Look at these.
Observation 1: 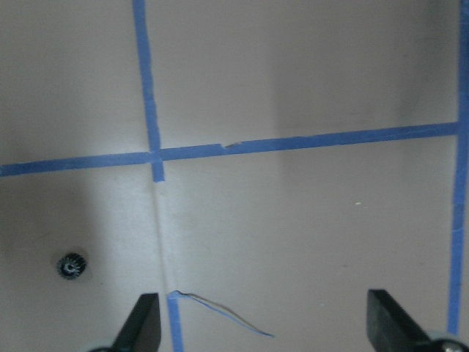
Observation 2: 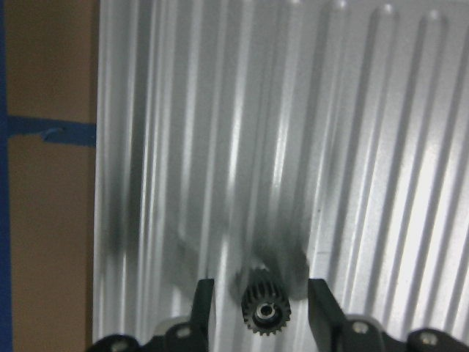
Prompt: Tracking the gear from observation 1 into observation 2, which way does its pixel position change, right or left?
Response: right

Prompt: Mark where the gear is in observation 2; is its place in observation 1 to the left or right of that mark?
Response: left

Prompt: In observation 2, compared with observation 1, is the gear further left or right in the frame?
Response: right

